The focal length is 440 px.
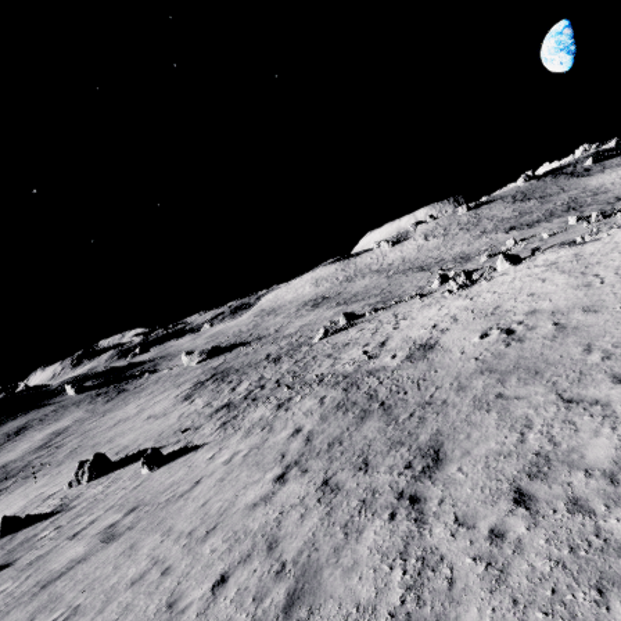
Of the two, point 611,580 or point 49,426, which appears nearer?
point 611,580

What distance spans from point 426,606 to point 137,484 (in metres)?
15.3

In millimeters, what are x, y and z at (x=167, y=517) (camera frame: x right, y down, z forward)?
(-4295, 6153, 13215)

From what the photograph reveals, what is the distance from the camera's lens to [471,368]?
48.0ft

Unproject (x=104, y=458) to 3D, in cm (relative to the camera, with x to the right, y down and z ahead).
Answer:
(-1131, 809, 2403)

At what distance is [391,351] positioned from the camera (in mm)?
22152

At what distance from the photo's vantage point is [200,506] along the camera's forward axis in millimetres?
12977

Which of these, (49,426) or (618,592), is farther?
(49,426)

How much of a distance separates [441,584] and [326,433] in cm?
810

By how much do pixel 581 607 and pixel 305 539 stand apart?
16.3ft

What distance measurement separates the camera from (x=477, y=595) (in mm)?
6182

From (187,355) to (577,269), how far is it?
63.5m

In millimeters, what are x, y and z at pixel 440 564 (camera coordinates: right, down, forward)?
(1920, 3831, 6969)

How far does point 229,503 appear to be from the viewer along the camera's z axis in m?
12.3

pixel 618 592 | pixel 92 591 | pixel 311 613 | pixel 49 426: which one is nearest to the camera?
pixel 618 592

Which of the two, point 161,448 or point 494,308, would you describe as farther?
point 161,448

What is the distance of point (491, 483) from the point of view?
8391 mm

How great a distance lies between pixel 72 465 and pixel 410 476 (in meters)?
28.4

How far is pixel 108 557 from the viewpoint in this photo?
12.1 metres

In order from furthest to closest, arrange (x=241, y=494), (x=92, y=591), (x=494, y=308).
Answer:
(x=494, y=308)
(x=241, y=494)
(x=92, y=591)

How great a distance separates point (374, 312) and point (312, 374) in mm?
21993

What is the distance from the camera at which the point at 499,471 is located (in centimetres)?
862

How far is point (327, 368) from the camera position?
84.7 ft
